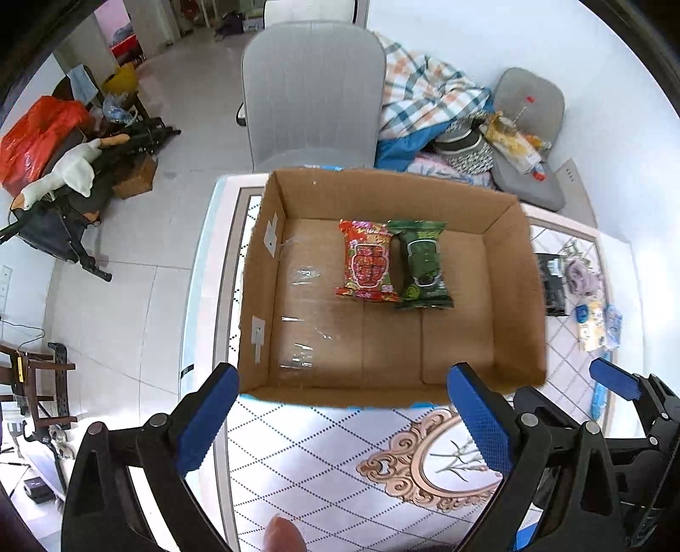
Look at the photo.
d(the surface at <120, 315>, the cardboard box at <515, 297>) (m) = 1.60
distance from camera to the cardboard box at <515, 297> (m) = 0.30
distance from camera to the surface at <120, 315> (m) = 1.02
